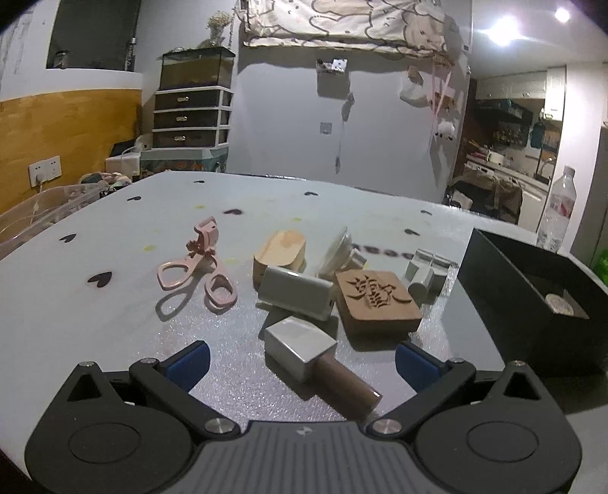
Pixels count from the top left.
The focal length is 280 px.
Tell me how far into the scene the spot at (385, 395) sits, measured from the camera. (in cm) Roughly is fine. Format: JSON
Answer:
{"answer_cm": 17}
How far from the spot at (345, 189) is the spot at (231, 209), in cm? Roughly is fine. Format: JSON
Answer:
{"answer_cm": 31}
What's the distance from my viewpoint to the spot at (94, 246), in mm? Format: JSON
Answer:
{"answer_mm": 295}
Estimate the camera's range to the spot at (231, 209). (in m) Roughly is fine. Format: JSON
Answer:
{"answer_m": 0.44}
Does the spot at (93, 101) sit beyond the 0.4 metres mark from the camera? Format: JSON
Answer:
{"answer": true}
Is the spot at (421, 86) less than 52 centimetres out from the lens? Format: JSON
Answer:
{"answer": false}
